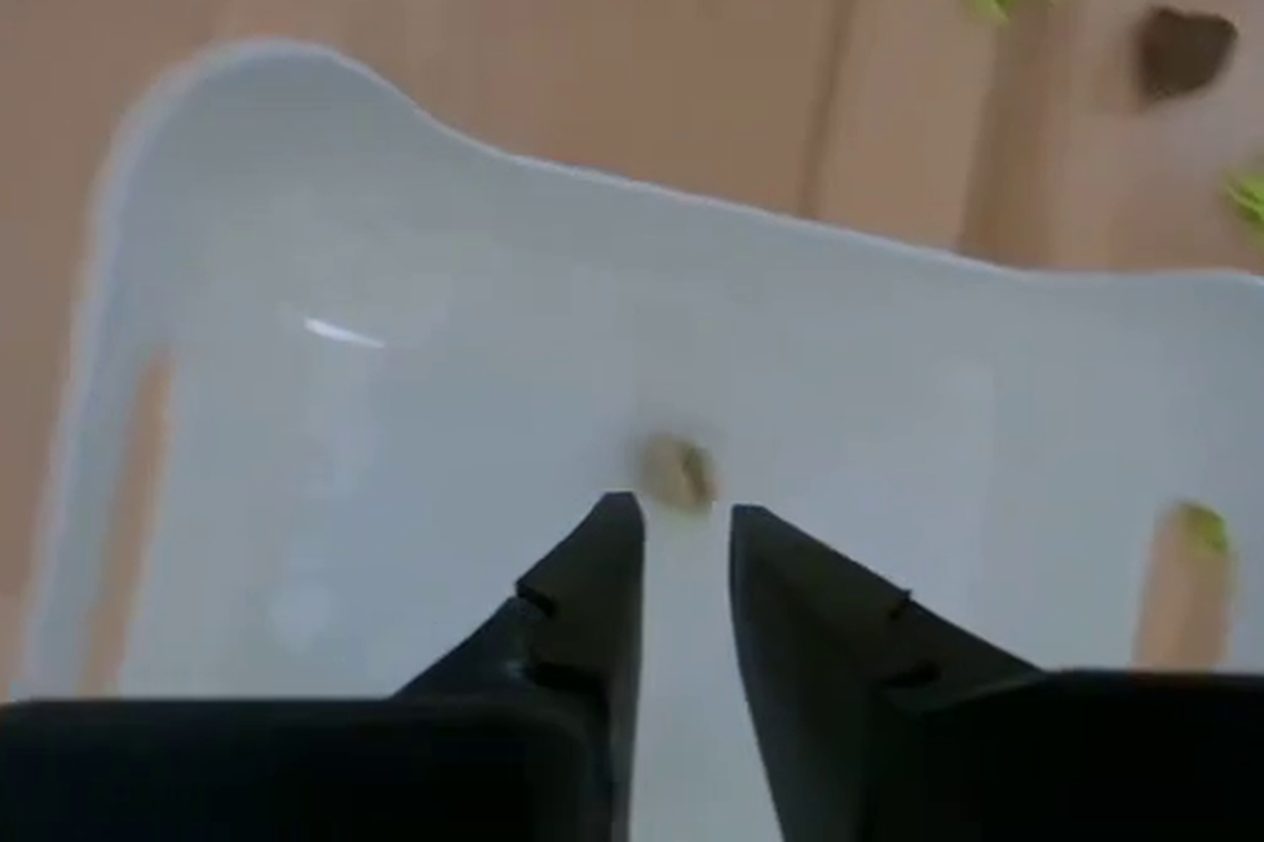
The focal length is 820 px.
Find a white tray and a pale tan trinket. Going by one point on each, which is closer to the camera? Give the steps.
White tray: at (292, 239), depth ≈ 17.5 cm
Pale tan trinket: at (673, 469), depth ≈ 19.9 cm
Compare the depths: 17.5 < 19.9
Closer: white tray
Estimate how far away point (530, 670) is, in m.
0.06
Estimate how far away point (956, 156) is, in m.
0.21
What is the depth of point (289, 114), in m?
0.17
